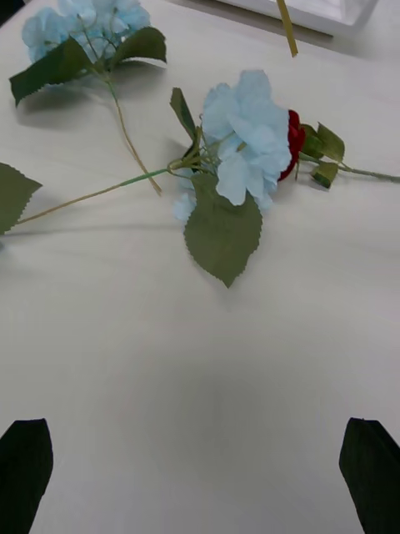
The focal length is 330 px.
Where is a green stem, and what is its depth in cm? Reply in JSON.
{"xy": [160, 171], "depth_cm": 35.4}
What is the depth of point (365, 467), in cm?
9.1
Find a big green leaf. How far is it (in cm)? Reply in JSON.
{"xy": [224, 239], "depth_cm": 31.4}
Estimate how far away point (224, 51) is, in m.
0.53
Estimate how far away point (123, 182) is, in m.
0.36
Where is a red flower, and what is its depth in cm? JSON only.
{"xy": [296, 136], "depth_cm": 36.0}
